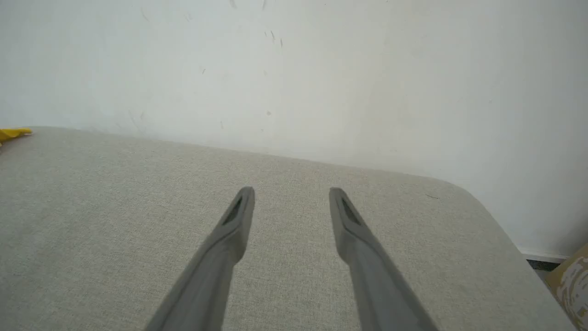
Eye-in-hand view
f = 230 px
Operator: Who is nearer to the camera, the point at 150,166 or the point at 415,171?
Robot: the point at 150,166
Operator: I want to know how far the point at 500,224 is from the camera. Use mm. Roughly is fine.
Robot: approximately 604 millimetres
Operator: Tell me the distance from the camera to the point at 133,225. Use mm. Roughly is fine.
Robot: approximately 264 millimetres
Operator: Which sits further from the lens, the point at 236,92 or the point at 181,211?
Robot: the point at 236,92
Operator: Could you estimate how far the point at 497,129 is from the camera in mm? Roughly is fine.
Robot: approximately 470 millimetres
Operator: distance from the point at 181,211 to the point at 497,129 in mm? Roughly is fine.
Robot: approximately 623 millimetres
